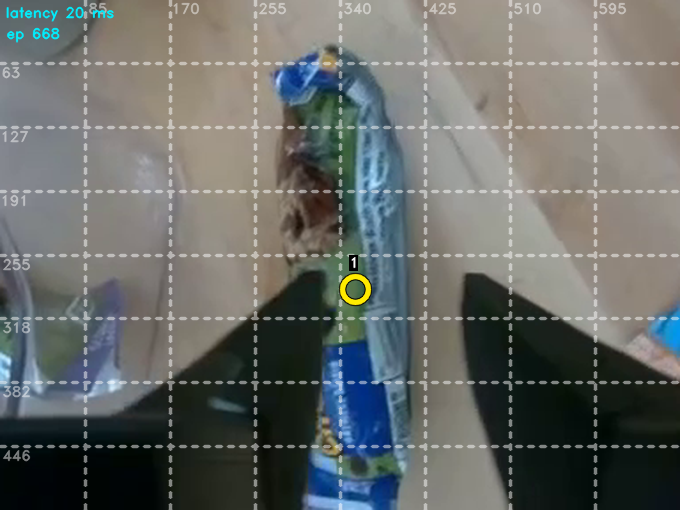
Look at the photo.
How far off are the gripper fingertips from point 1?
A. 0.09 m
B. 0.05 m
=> B
